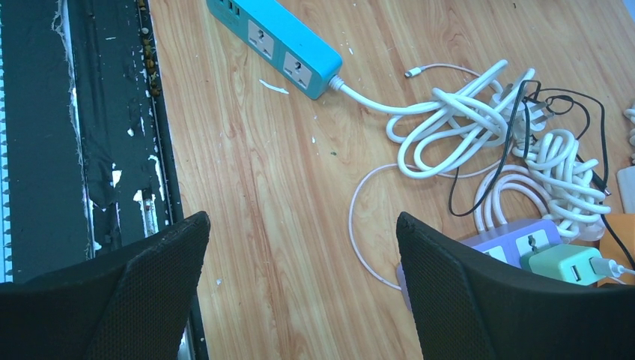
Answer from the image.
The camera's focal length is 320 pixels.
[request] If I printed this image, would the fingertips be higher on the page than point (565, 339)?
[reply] yes
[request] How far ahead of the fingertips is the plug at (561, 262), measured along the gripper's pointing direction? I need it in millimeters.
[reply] 33
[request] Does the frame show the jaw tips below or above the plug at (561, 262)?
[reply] above
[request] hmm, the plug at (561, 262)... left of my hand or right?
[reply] right
